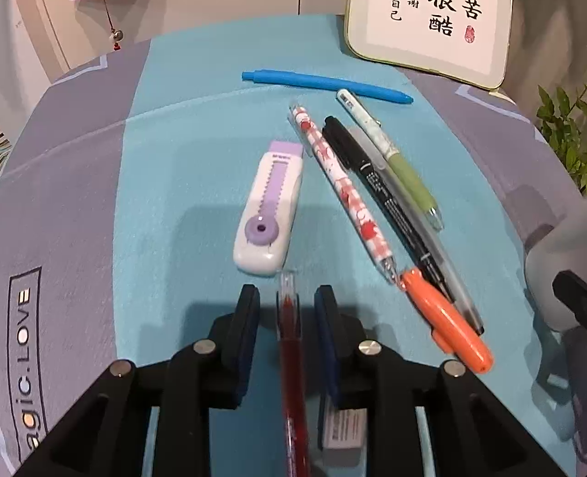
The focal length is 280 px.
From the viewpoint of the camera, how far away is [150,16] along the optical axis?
1.197ft

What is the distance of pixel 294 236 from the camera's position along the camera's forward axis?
0.144 m

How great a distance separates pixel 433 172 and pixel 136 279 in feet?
0.627

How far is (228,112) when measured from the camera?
7.36 inches

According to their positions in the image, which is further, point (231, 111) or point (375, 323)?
point (231, 111)

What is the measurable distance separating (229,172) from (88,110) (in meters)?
0.182

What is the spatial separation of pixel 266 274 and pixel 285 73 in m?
0.165

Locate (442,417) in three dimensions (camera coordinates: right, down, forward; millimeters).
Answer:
(40, 49, 57)

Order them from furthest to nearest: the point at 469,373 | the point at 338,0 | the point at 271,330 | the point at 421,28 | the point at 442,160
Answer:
the point at 338,0, the point at 421,28, the point at 442,160, the point at 271,330, the point at 469,373

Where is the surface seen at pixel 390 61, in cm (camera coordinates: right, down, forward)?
(9.8, -17.5, 22.8)

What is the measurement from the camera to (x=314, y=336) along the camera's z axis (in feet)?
0.400

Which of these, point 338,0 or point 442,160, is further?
point 338,0

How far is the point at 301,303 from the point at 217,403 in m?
0.067

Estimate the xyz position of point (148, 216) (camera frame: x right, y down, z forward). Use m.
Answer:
(-0.084, -0.012, 0.147)

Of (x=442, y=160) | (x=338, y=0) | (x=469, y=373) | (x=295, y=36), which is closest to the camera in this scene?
(x=469, y=373)

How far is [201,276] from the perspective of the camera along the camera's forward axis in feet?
0.436

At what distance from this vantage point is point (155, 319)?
121 mm

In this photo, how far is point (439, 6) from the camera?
0.182 meters

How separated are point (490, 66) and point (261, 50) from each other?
0.254 m

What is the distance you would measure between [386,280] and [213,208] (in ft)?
0.327

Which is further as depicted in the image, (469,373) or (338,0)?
(338,0)

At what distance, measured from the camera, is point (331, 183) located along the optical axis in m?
0.156

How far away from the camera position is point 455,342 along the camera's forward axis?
0.356 feet
